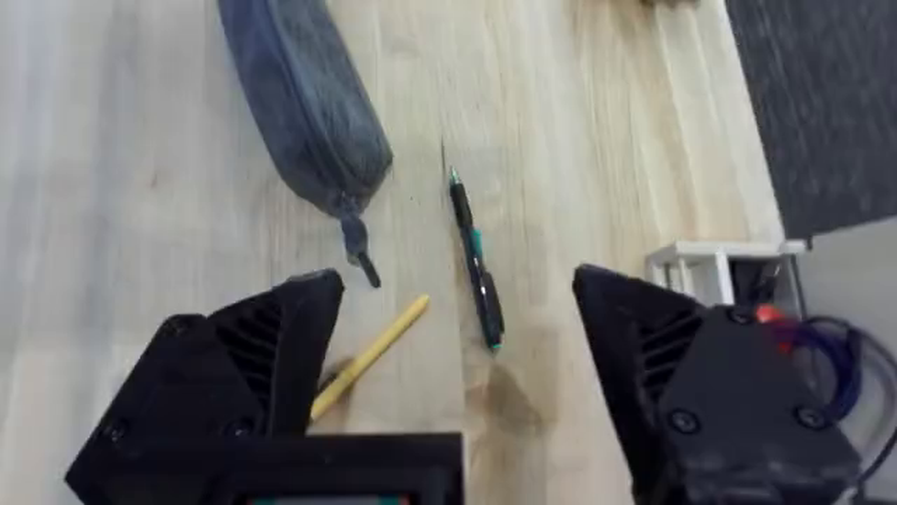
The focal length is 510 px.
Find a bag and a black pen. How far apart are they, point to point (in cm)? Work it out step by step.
Bag: at (310, 97), depth ≈ 31.3 cm
Black pen: at (477, 267), depth ≈ 38.8 cm
Gap in the image plane ≈ 15.0 cm
Depth gap = 38.8 - 31.3 = 7.5 cm
Total distance = √(gap in the image plane² + depth gap²) = √(15.0² + 7.5²) = 16.8 cm
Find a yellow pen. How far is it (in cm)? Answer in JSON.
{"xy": [373, 349], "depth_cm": 35.7}
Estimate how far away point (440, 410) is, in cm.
36.3
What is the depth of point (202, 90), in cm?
38.7
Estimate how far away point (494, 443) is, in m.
0.365
